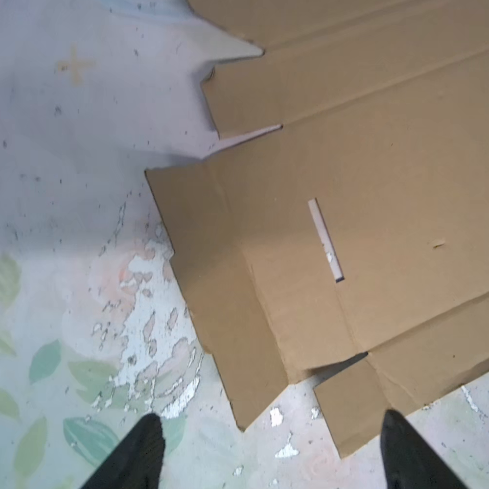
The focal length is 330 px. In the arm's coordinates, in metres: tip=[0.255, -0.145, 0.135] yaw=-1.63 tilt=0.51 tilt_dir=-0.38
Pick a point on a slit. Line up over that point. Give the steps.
Slit: at (312, 203)
Going straight down, the gripper lands at: (231, 319)
Gap right in the image ≈ 0.057 m
Gap up in the image ≈ 0.073 m
Image right, in the arm's axes = (cos(yaw), sin(yaw)) = (cos(-1.63), sin(-1.63)) = (-0.059, -0.998)
Image up, in the arm's axes = (-sin(yaw), cos(yaw)) = (0.998, -0.059)
Move = gap right × image right + gap up × image up = 0.057 × (-0.059, -0.998) + 0.073 × (0.998, -0.059) = (0.069, -0.061) m
Target = tip + move = (0.255, -0.145) + (0.069, -0.061) = (0.324, -0.206) m
Length of the move = √(0.069² + (-0.061)²) = 0.092 m
Already lined up (within 0.02 m)? 0.092 ≥ 0.02, so no
